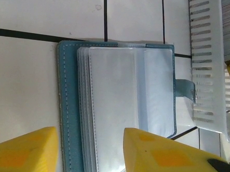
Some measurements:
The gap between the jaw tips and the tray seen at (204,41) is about 24 cm.
